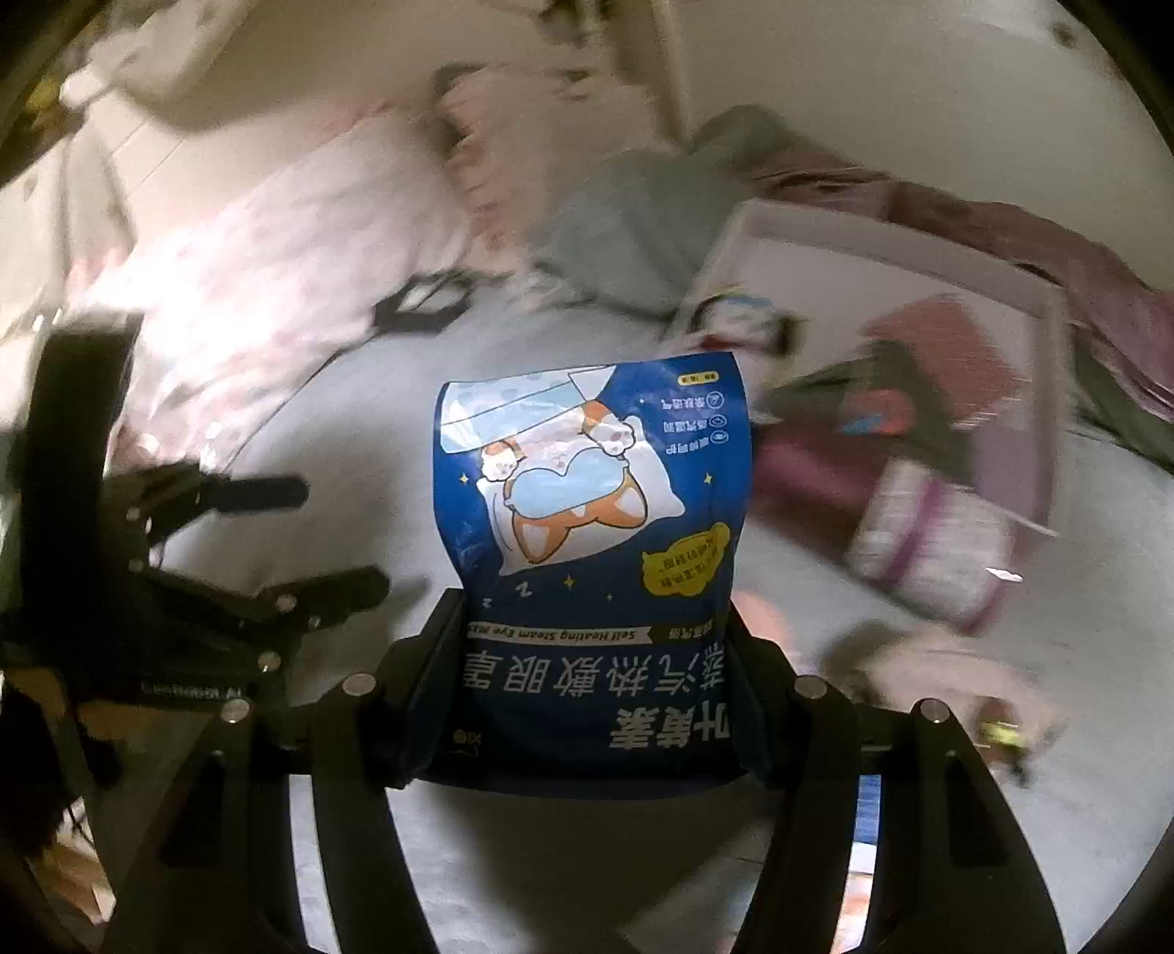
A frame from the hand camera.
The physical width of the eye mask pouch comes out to 74 mm.
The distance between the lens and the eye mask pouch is 116 mm.
